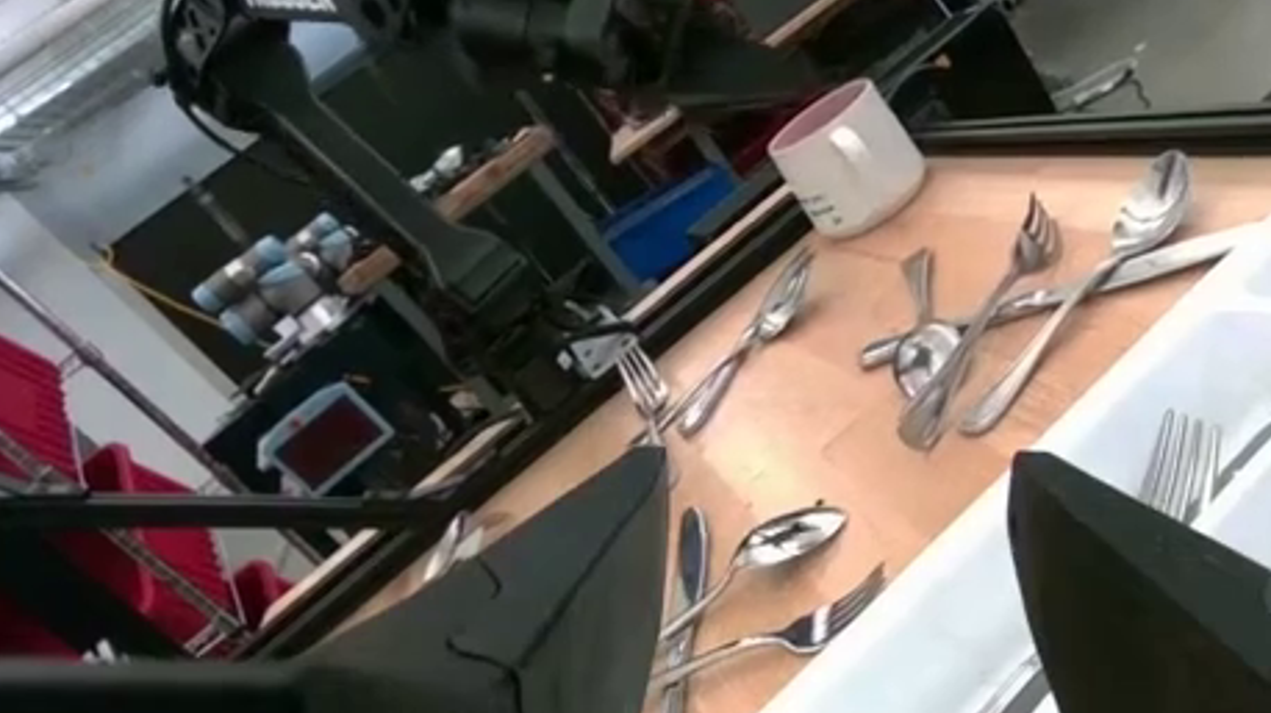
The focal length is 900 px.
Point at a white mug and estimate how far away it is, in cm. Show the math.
Location: (845, 162)
Edge pixels: (796, 197), (902, 126)
Span in the image = sqrt((902 - 796)^2 + (197 - 126)^2) = 128 px
Real span ≈ 9.6 cm
Depth = focal length * real span / span in the image = 900 * 9.6 / 128 = 67.5 cm
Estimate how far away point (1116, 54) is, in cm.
345.5
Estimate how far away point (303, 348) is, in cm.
269.5
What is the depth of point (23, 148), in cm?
424.0
